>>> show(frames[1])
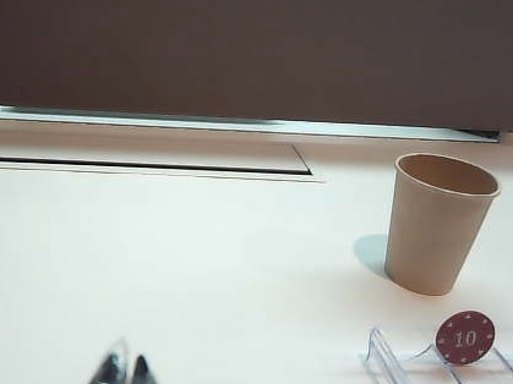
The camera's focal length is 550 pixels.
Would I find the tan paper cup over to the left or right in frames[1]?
right
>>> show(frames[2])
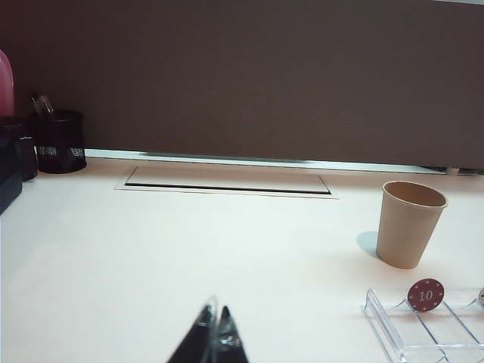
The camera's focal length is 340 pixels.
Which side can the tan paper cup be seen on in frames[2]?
right
